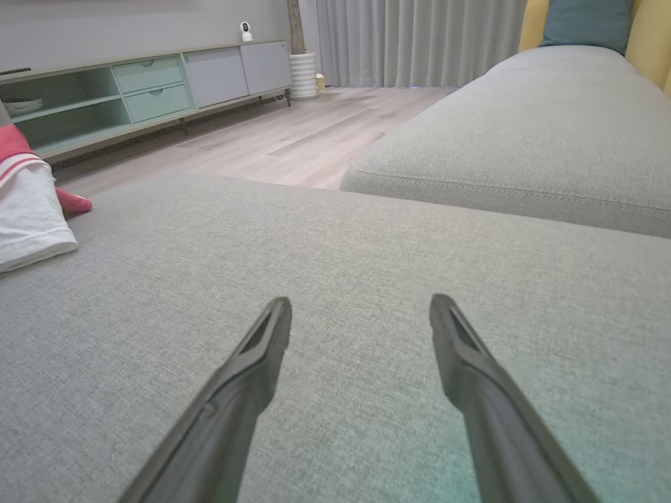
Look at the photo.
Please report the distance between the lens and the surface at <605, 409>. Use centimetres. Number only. 11.5
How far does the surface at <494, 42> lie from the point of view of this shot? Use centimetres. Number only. 298.0
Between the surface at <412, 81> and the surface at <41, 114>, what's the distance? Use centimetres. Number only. 294.9
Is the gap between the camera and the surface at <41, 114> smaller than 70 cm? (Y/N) N
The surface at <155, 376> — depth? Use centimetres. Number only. 16.1
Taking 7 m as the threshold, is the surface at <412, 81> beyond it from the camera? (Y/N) N
